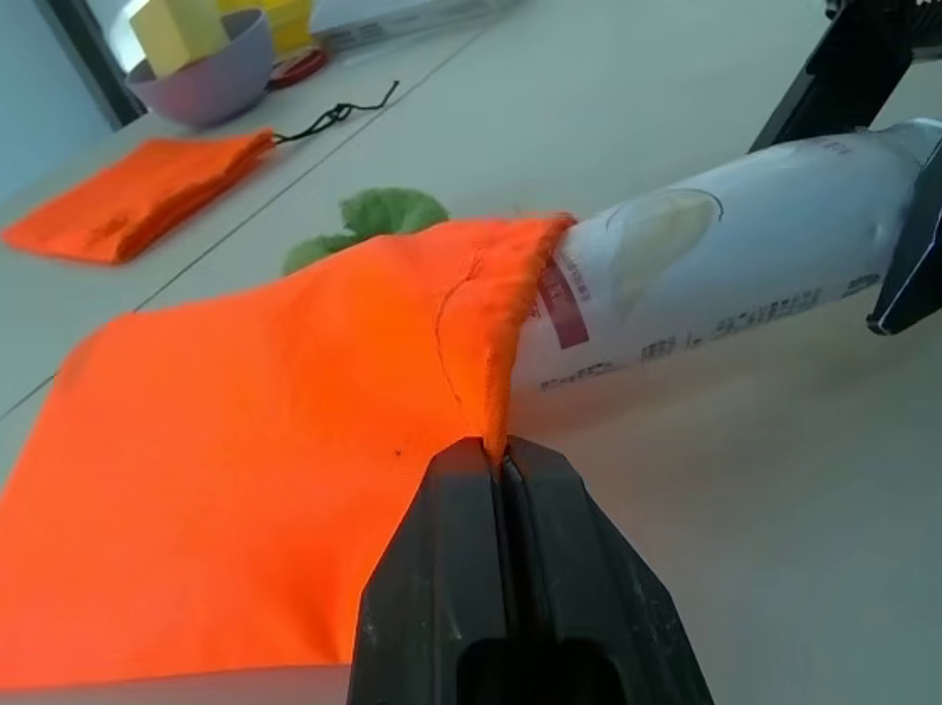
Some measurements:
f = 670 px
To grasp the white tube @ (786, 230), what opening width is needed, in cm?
Width-wise, the white tube @ (786, 230) comes in at 3.7 centimetres.
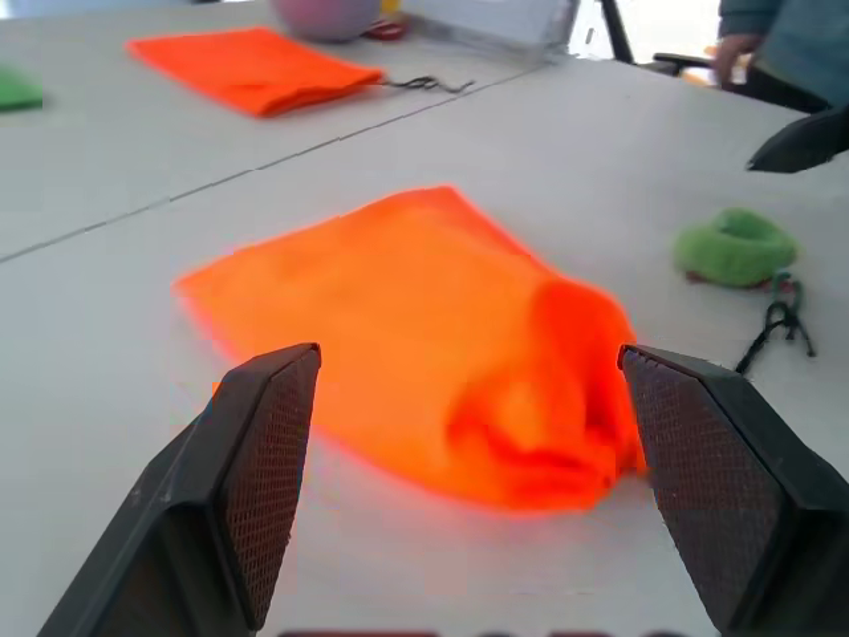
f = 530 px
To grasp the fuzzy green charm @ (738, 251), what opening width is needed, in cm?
Width-wise, the fuzzy green charm @ (738, 251) comes in at 6.5 centimetres.
